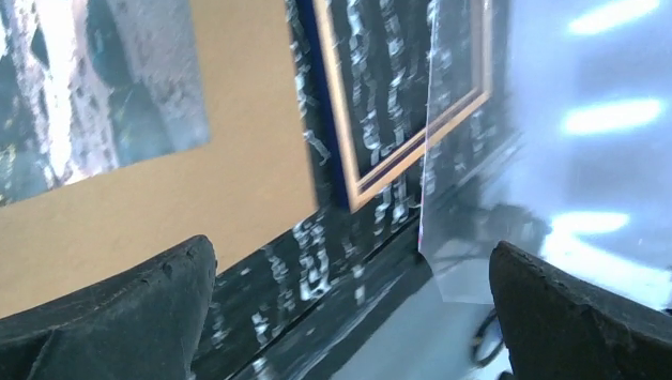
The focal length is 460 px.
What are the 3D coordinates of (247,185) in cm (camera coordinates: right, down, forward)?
(-7.6, -0.4, 40.4)

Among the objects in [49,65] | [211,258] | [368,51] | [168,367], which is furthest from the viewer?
[368,51]

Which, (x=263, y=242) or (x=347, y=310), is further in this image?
(x=347, y=310)

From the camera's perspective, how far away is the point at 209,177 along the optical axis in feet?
1.221

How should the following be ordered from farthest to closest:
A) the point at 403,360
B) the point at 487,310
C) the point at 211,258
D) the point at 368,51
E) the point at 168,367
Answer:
the point at 487,310 > the point at 403,360 > the point at 368,51 > the point at 211,258 > the point at 168,367

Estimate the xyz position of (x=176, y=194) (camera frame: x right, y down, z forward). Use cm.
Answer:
(-12.0, 0.3, 35.3)

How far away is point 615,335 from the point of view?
0.075 metres

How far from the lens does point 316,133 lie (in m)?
0.457

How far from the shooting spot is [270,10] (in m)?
0.376

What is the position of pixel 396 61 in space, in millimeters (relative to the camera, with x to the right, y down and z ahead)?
(70, -148, 530)

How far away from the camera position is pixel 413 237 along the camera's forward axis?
2.184 feet

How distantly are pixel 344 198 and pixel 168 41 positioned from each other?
0.250 m

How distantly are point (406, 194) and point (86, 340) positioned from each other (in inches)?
21.98

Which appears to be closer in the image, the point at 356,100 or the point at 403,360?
the point at 356,100

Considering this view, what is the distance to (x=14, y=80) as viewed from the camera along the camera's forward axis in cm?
25.9

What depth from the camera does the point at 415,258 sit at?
2.254 ft

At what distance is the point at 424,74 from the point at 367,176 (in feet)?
0.513

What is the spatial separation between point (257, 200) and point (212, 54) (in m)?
0.133

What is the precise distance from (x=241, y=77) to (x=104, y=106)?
109 millimetres

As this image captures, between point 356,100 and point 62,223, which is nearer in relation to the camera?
point 62,223

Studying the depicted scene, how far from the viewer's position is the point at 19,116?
0.265m

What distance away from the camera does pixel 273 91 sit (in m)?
0.400

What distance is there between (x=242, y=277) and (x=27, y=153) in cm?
21.0
